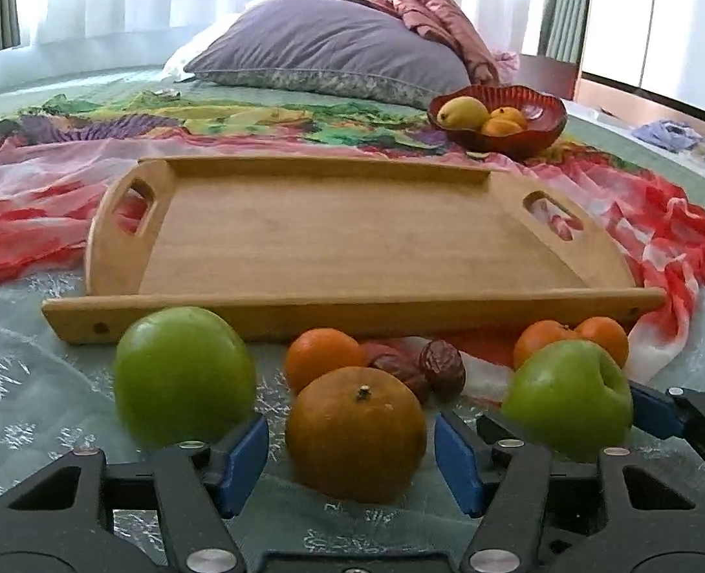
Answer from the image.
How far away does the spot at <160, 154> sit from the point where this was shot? About 0.479 metres from the camera.
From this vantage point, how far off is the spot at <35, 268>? Approximately 0.267 metres.
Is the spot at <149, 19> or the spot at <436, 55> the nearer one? Should be the spot at <436, 55>.
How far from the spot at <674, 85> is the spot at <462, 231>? Roughly 1.307 metres.
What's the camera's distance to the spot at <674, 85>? Roughly 1.133 metres from the viewpoint.
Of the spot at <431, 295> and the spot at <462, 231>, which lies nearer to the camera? That would be the spot at <431, 295>.
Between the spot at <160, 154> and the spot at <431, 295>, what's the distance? It comes to 0.372 metres.
